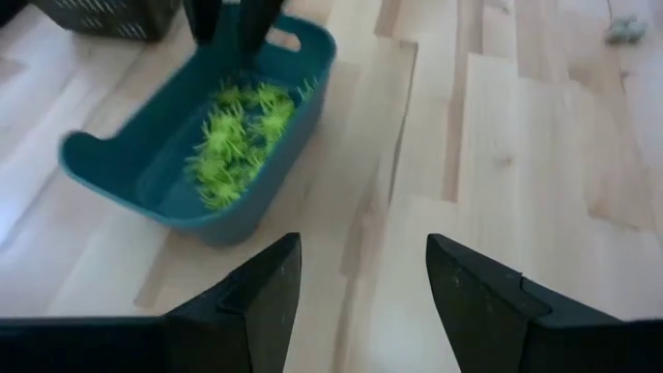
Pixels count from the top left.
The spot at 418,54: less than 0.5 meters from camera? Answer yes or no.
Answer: Yes.
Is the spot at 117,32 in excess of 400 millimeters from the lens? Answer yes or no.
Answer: No.
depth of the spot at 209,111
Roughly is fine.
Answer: 24 centimeters.
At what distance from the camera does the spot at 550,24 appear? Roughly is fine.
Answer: Approximately 32 centimeters.
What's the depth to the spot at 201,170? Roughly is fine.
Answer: Estimated at 22 centimeters.
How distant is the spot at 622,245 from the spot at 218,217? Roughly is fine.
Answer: Around 25 centimeters.
